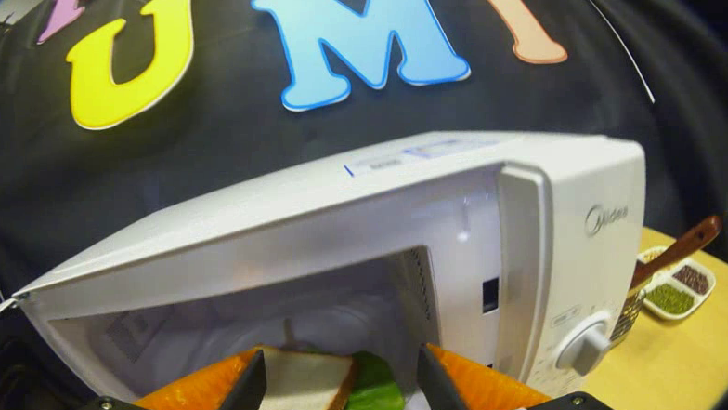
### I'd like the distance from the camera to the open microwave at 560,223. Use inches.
~3.6 inches

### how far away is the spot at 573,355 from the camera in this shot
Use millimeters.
~108 millimeters

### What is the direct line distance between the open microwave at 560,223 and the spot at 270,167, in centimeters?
~40.5 centimeters

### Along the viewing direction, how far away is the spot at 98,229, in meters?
~0.390 meters

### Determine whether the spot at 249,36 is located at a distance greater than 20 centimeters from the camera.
Yes

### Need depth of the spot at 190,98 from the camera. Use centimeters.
~39.4 centimeters

